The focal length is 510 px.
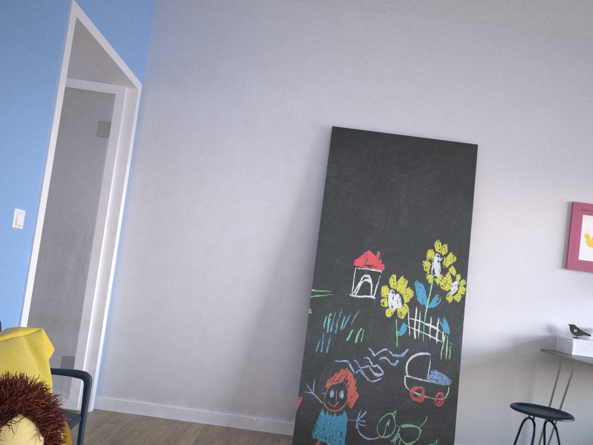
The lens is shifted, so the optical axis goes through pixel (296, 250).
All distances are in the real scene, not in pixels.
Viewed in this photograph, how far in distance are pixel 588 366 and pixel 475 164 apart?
148 cm

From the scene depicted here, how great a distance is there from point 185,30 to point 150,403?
8.09 ft

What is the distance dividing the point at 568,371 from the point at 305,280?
1786mm

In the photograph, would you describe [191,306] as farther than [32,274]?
Yes

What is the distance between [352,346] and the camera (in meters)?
3.14

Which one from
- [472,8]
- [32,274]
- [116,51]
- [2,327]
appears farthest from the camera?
[472,8]

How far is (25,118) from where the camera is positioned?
2117mm

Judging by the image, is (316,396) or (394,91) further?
(394,91)

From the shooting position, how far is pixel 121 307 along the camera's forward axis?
333 centimetres

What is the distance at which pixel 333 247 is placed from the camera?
3234 mm

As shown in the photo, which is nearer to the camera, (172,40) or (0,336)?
(0,336)

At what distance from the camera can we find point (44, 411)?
819 millimetres

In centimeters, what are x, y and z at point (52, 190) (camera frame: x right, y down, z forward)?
(-154, -38, 325)

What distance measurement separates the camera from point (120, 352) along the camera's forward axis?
10.9ft

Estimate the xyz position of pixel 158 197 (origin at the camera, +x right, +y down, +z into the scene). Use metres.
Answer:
(-0.90, -0.35, 3.37)

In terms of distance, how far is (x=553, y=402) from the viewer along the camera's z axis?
10.7 feet

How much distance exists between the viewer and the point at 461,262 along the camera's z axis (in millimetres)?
3224

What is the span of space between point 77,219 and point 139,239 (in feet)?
1.28

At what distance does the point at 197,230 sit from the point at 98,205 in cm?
64

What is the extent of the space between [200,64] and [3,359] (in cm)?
279

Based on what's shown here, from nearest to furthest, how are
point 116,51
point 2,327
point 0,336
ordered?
point 0,336, point 2,327, point 116,51

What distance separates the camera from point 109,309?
333 cm

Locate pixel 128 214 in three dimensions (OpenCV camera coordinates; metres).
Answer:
(-1.11, -0.24, 3.37)
